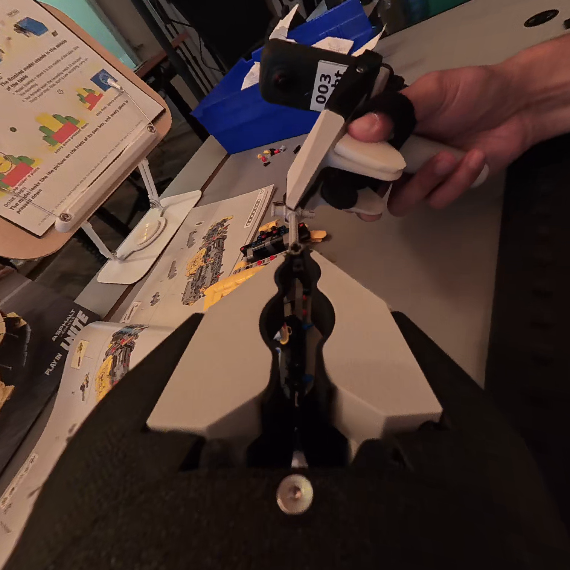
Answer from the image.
distance camera the grey table seen at (430,274)
Give it in centimeters.
From where the picture was taken, the grey table seen at (430,274) is about 24cm away.
camera to the blue bin seen at (242,119) distance pls
Give it in centimeters.
The blue bin seen at (242,119) appears at a camera distance of 55cm.
is the open instruction booklet seen at (207,254) behind pixel (144,52) depth-wise
(Y/N)
N
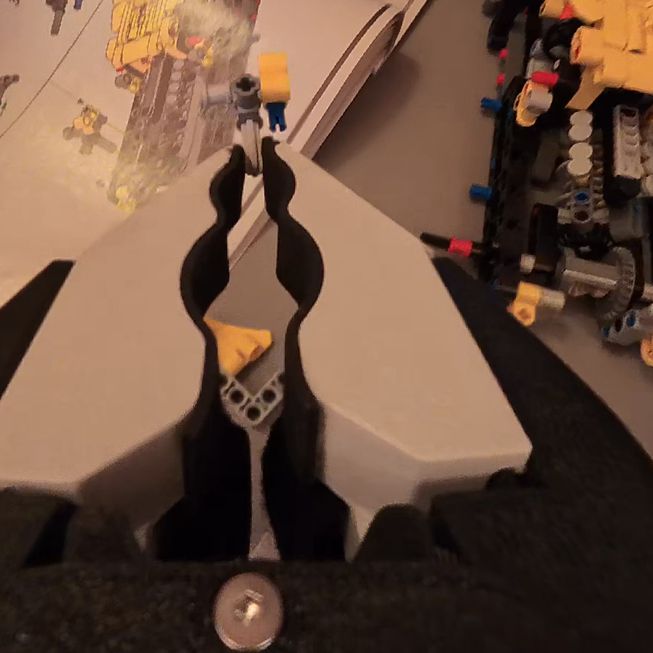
distance camera pixel (631,43)
Give it in centimeters.
From where the picture was taken, pixel (631,43) is about 21cm away.
camera to the half-built lego car chassis seen at (614,110) distance pls
Give it in centimeters.
The half-built lego car chassis seen at (614,110) appears at a camera distance of 22cm.
is pixel (130,158) behind pixel (619,548) depth-wise
(Y/N)
Y
